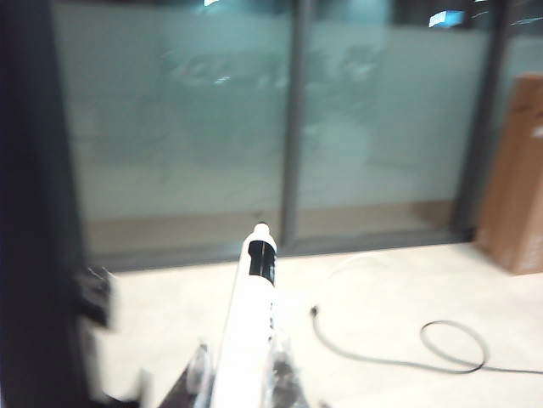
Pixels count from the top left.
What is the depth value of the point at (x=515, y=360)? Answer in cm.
142.8 centimeters
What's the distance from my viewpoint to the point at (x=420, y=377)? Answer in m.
1.324 meters
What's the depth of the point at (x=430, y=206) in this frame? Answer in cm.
224.6 centimeters
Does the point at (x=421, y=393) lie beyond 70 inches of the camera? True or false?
False
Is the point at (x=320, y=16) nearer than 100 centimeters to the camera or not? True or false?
False
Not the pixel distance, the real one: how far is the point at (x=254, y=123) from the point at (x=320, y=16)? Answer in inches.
21.0 inches
